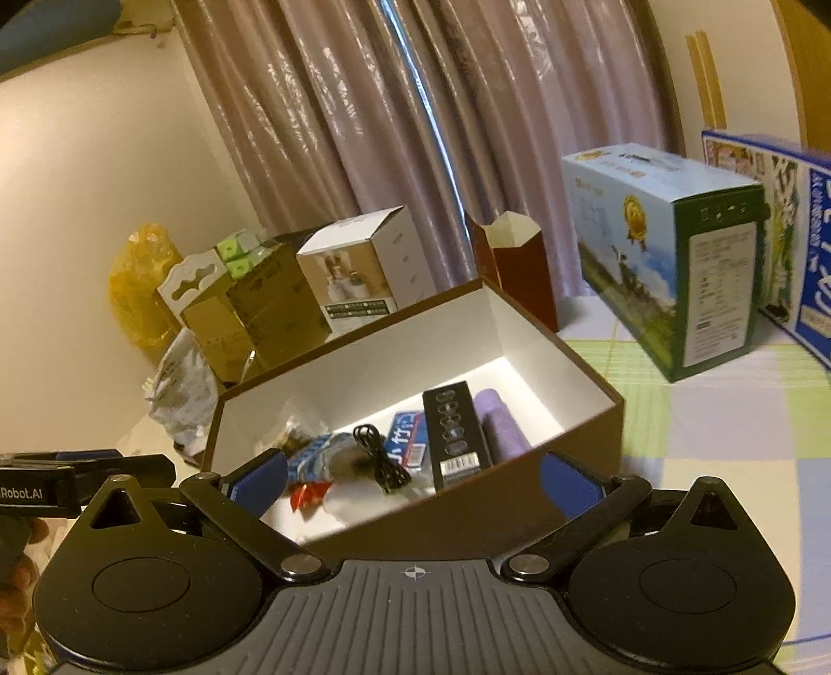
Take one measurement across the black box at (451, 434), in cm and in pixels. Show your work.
Real size ~ 4.3 cm
Edge pixels: (429, 441), (480, 426)
Apparent size = sqrt((480 - 429)**2 + (441 - 426)**2) = 53 px
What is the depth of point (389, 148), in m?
1.305
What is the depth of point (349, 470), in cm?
35.4
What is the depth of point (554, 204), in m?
1.190
